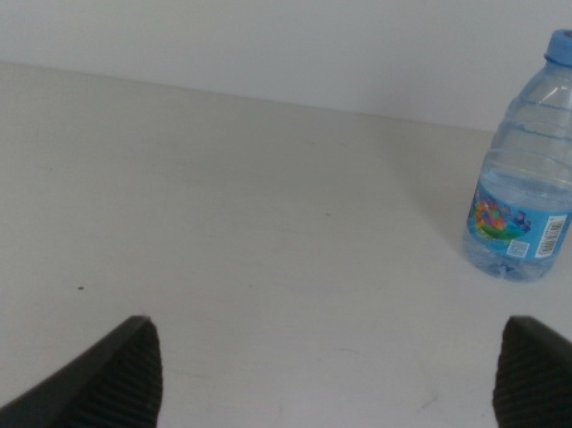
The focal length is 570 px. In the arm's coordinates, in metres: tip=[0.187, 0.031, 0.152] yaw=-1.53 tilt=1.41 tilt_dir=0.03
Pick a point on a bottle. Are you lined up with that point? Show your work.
Bottle: pixel (533, 176)
Going straight down, the gripper lands: below the image
Offset right in the image ~ 0.145 m
Offset up in the image ~ 0.235 m
Image right, in the arm's axes = (cos(yaw), sin(yaw)) = (cos(-1.53), sin(-1.53)) = (0.041, -0.999)
Image up, in the arm's axes = (-sin(yaw), cos(yaw)) = (0.999, 0.041)
Move = offset right * image right + offset up * image up = 0.145 * (0.041, -0.999) + 0.235 * (0.999, 0.041) = (0.241, -0.135) m
Target = tip + move = (0.187, 0.031) + (0.241, -0.135) = (0.428, -0.104) m
Length of the move = sqrt(0.241**2 + (-0.135)**2) = 0.276 m
Lined up (within 0.02 m)? 0.276 >= 0.02, so no
